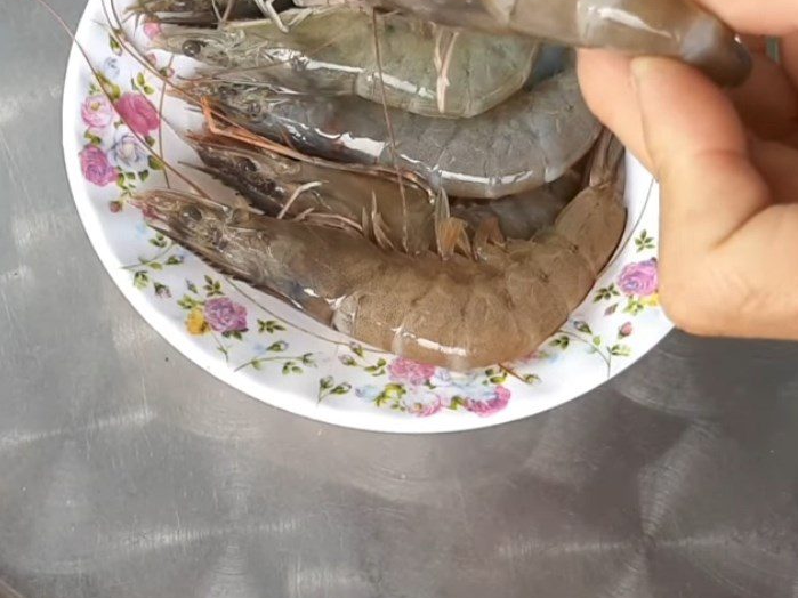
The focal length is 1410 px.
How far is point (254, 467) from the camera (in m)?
0.397
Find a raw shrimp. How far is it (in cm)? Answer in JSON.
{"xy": [413, 285], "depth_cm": 38.5}
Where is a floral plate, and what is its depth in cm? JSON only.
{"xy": [246, 312], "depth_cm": 35.7}
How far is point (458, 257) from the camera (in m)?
0.392
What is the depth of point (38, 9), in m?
0.418
